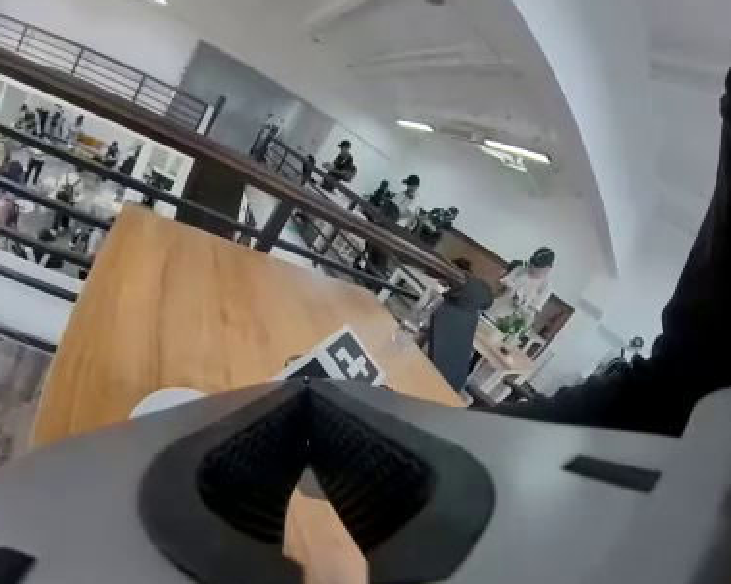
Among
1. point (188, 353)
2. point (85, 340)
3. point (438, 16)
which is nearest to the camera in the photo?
point (85, 340)

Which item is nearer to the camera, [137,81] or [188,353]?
[188,353]

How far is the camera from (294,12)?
4021 mm

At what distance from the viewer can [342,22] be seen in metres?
3.78

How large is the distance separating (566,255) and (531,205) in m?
1.06

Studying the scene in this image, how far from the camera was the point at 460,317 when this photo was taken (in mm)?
1501

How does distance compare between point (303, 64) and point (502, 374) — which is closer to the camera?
point (502, 374)

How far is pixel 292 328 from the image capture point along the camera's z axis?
2.171 feet

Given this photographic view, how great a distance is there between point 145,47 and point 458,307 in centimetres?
677.3

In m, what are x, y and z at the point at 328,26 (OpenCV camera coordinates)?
(-0.477, -4.857, 4.037)

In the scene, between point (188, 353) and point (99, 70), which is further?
point (99, 70)

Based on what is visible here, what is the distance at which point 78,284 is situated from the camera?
89.3 centimetres

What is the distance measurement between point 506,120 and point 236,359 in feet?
17.12

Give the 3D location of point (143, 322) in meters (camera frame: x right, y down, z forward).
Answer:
(-0.348, 0.062, 0.390)

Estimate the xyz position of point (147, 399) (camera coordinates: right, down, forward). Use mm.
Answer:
(-261, 146, 300)

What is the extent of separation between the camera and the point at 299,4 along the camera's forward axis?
3682 mm

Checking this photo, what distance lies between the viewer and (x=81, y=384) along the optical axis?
0.25 metres

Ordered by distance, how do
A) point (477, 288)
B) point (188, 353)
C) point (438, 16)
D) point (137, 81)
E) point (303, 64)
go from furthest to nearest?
point (303, 64) → point (137, 81) → point (438, 16) → point (477, 288) → point (188, 353)

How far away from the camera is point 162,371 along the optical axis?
1.173 feet

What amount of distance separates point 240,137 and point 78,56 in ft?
12.62

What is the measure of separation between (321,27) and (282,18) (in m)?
0.93

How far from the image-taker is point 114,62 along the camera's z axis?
3119mm

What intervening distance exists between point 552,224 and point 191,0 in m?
7.62
